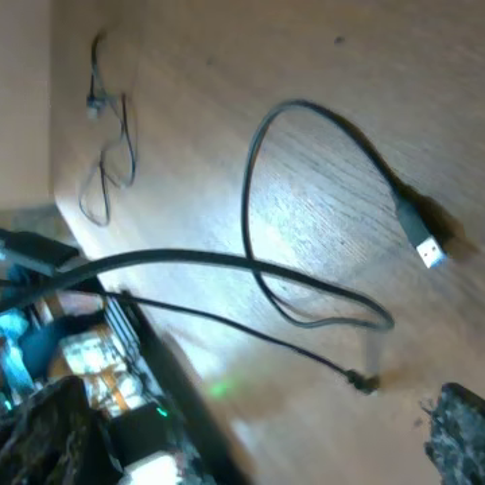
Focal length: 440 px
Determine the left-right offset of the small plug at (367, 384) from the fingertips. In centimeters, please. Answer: 6.9 cm to the right to line up with the small plug at (367, 384).
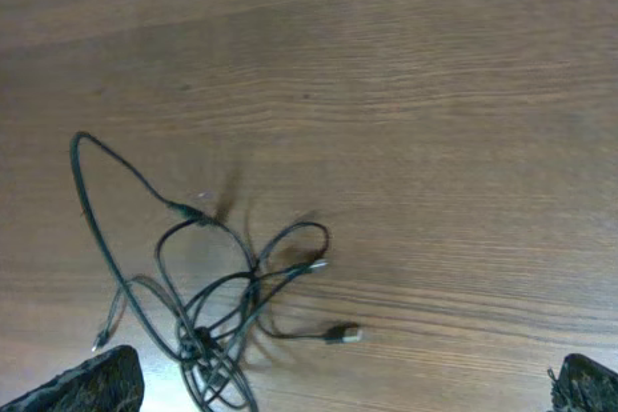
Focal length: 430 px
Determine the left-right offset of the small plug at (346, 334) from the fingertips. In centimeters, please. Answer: 0.7 cm to the left to line up with the small plug at (346, 334).
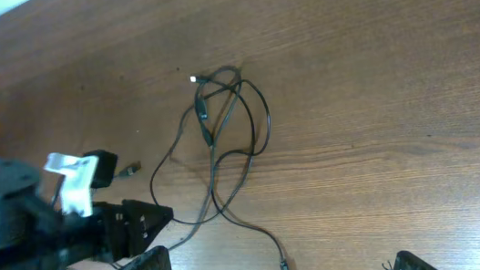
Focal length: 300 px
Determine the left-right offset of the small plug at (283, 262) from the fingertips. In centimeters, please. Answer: 0.3 cm to the left to line up with the small plug at (283, 262).
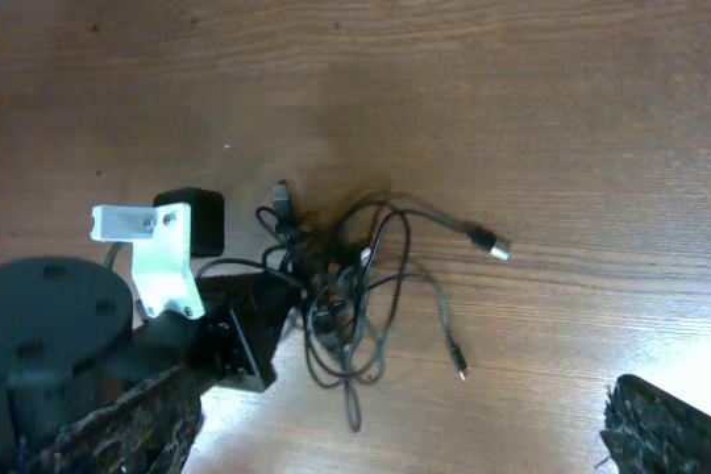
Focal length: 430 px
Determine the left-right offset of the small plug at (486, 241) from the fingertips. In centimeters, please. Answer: 5.6 cm to the right to line up with the small plug at (486, 241).
